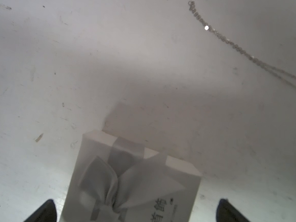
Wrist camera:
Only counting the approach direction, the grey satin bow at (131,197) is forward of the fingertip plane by 0.5 cm.
